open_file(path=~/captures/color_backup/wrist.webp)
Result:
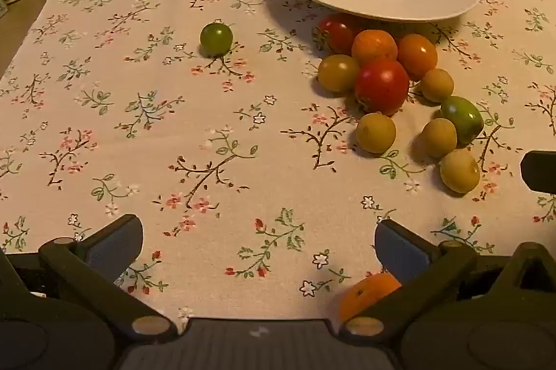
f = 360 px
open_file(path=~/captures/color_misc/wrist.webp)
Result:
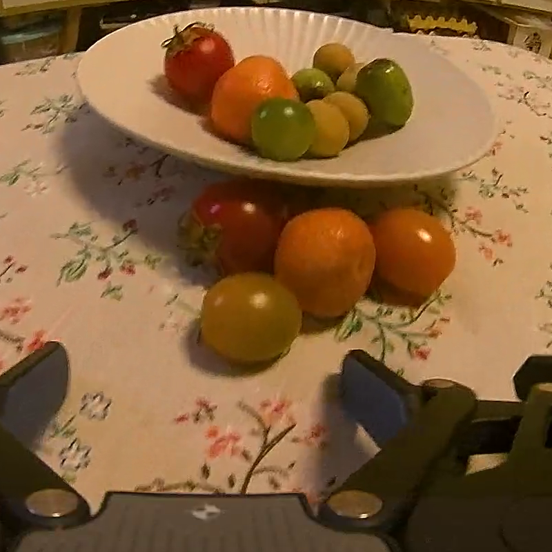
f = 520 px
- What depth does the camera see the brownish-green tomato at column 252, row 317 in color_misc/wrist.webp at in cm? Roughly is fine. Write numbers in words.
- Fifteen centimetres.
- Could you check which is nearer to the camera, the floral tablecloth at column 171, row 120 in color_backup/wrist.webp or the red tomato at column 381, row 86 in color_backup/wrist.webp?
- The red tomato.
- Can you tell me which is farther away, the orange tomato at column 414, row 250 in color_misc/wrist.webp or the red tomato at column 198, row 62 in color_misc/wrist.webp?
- The red tomato.
